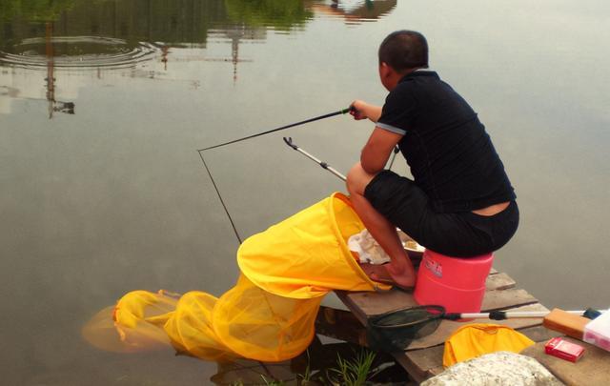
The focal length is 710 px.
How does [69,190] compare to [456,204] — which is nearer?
[456,204]

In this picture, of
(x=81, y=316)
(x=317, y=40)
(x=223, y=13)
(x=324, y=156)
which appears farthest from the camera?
(x=223, y=13)

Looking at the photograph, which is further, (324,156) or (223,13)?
(223,13)

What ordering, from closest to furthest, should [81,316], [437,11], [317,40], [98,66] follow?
[81,316]
[98,66]
[317,40]
[437,11]

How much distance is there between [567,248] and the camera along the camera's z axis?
527cm

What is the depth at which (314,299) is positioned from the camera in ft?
11.2

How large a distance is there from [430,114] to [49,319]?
7.51 feet

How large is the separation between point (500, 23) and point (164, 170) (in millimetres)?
11847

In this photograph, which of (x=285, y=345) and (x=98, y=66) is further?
(x=98, y=66)

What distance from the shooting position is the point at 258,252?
3377 mm

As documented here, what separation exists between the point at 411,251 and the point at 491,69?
7057mm

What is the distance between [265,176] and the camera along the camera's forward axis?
5812mm

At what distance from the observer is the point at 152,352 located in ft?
11.9

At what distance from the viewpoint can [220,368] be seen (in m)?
3.55

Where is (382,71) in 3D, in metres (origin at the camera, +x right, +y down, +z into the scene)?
(0.37, -0.58, 3.37)

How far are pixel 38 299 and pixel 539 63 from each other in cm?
908

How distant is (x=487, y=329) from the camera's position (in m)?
3.04

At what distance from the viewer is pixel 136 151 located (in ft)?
19.8

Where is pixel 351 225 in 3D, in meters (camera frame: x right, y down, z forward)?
(0.24, 0.17, 3.71)

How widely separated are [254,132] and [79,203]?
2173 mm

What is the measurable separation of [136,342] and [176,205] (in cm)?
169

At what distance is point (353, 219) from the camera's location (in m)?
3.72

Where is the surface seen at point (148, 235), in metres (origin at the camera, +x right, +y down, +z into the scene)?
(-1.05, 0.29, 4.75)
